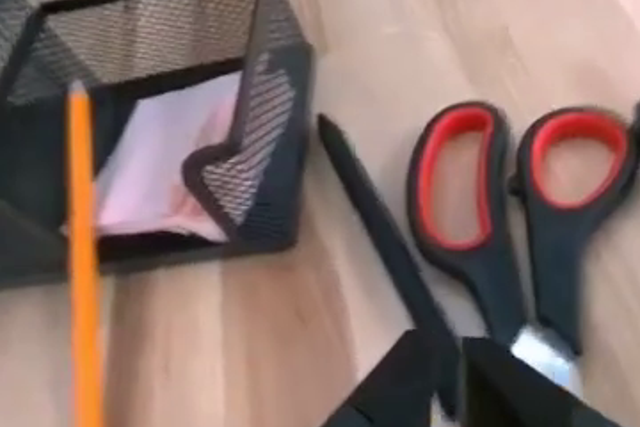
Input: Suppose I rotate this shot 90° clockwise to make it portrait. Will the orange pencil at (82, 209) sit lower or higher in the frame than the red-handled scissors at (477, 260)?
Output: Higher.
Input: Would sliding the orange pencil at (82, 209) a little rightward in the image bring it nearer to the red-handled scissors at (477, 260)?
Output: Yes.
